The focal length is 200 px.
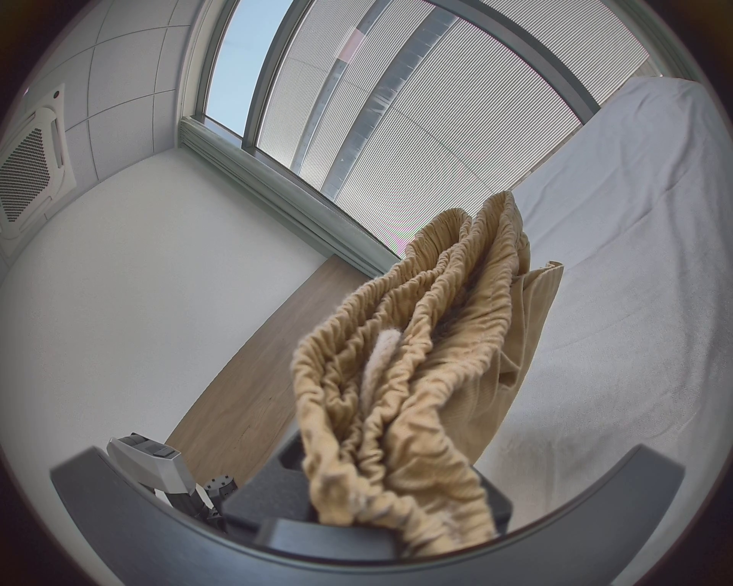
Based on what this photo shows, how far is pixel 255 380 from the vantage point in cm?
79.5

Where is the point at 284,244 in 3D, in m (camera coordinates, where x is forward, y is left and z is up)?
(1.328, 0.577, 0.347)

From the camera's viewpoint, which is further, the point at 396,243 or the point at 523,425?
the point at 396,243

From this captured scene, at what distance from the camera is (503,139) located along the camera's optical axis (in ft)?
2.25

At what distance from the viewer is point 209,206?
1148 mm

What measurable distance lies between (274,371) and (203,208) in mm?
1272

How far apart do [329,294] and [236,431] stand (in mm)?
887

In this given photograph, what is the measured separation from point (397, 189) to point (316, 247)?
70.5 centimetres

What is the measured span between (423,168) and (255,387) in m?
1.39

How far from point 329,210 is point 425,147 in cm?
68.9

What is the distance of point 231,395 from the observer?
27.94 inches

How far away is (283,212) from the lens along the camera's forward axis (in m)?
1.31

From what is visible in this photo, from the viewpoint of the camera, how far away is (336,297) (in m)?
1.24

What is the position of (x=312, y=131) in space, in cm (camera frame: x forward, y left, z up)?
(102.5, 34.6, 103.9)

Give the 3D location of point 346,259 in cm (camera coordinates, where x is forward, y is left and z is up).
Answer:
(138.1, 13.5, 23.6)

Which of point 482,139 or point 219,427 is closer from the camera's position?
point 219,427

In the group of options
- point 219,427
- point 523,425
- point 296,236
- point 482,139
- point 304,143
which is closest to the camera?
point 523,425

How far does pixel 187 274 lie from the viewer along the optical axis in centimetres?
88.4

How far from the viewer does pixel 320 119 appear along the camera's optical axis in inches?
37.81

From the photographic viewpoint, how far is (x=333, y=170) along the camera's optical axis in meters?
1.16

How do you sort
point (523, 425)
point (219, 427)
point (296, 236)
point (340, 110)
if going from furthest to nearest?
point (296, 236) → point (340, 110) → point (219, 427) → point (523, 425)

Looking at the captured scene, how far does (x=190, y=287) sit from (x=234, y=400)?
0.66 meters
